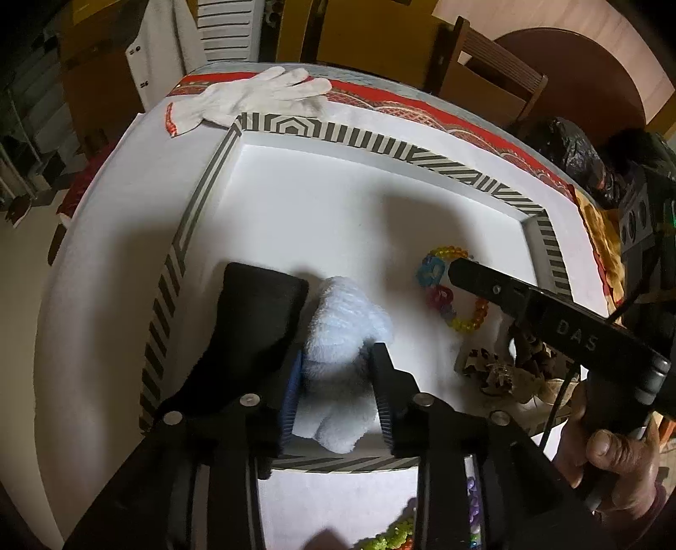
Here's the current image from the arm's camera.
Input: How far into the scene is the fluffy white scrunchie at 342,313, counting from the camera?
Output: 118 mm
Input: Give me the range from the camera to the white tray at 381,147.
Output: 194 mm
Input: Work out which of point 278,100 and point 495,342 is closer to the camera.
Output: Point 495,342
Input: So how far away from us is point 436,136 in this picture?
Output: 276 mm
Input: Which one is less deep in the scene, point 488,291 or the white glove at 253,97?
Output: Point 488,291
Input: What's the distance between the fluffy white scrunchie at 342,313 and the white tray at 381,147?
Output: 153 mm
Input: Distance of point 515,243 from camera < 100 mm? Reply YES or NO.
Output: NO
